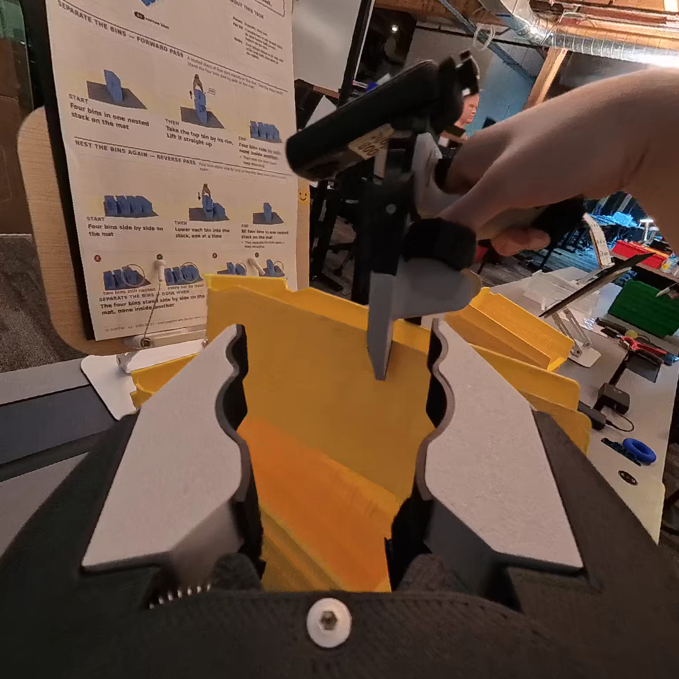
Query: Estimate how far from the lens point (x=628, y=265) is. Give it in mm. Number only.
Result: 1118
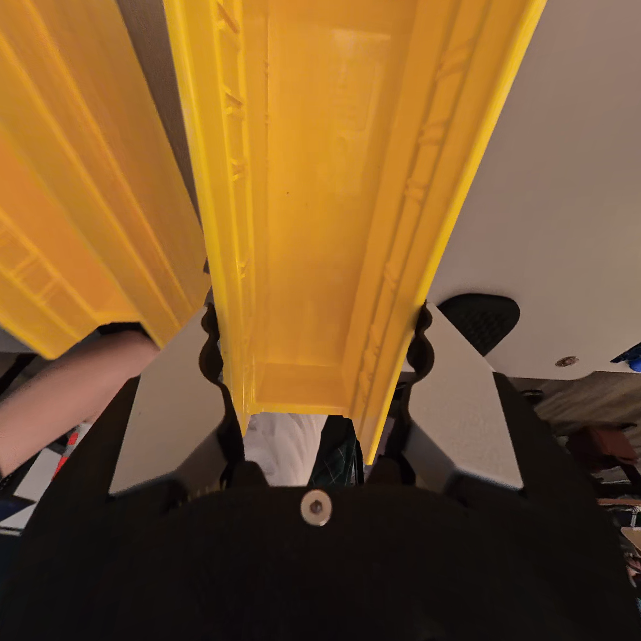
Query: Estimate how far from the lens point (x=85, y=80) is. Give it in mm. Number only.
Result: 141
